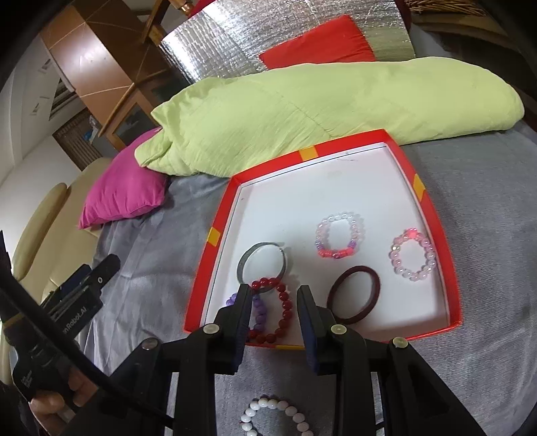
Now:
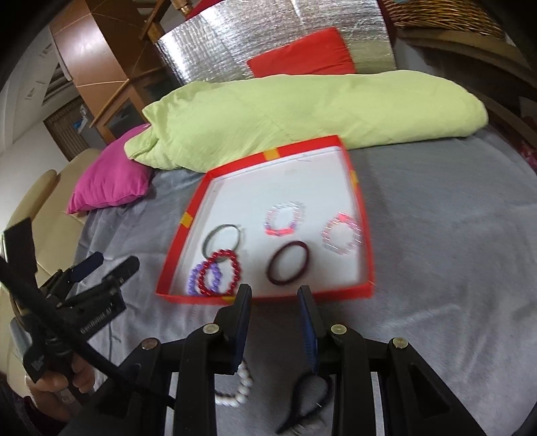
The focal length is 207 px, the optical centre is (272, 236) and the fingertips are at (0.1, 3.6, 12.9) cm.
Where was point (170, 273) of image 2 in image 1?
[200, 303]
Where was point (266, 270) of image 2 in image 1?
[327, 305]
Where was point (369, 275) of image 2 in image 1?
[452, 307]
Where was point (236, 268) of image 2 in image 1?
[285, 301]
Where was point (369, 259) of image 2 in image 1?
[450, 286]
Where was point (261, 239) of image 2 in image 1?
[313, 263]
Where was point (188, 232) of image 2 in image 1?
[217, 252]
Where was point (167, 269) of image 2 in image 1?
[196, 298]
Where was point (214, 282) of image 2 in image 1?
[257, 318]
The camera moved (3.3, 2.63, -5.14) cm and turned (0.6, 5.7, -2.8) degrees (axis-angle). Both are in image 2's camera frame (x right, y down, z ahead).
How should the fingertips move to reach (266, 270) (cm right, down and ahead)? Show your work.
Match in image 1: (327, 305)
Lens distortion: too large to triangulate
Depth by eye ≈ 22.1 cm
Right of the camera = (x − centre x) × depth ÷ focal length = (266 − 272) × 22.1 ÷ 207 = -0.6 cm
Down from the camera = (y − centre y) × depth ÷ focal length = (270 − 236) × 22.1 ÷ 207 = 3.6 cm
From the fingertips = (right, down, depth) − fingertips = (-0.6, 3.6, 22.1) − (0.1, 3.6, 12.9) = (-0.7, 0.0, 9.2) cm
Would the fingertips close on that exact spot? no
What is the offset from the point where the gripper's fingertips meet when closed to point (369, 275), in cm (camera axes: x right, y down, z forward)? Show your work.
Match in image 1: (452, 307)
Lens distortion: too large to triangulate
Depth by eye ≈ 16.5 cm
Right of the camera ≈ 8.5 cm
Down from the camera ≈ 3.4 cm
From the fingertips = (right, down, depth) − fingertips = (8.5, 3.4, 16.5) − (0.1, 3.6, 12.9) = (8.4, -0.2, 3.6) cm
Would the fingertips close on that exact spot? no
